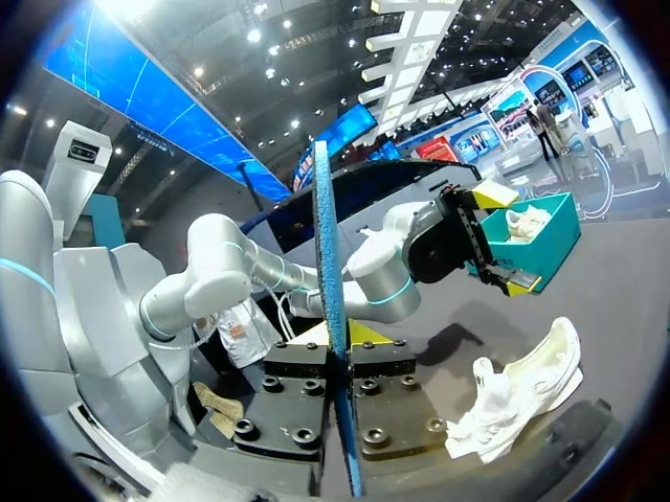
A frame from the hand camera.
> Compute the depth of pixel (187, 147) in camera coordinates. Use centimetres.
466.4 centimetres
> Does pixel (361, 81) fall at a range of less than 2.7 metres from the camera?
no
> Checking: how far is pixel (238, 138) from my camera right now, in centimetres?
564.5 centimetres
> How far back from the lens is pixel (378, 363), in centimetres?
7.4 centimetres
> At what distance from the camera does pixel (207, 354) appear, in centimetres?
274.1 centimetres
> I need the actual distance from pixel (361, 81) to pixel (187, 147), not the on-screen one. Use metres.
5.638 metres
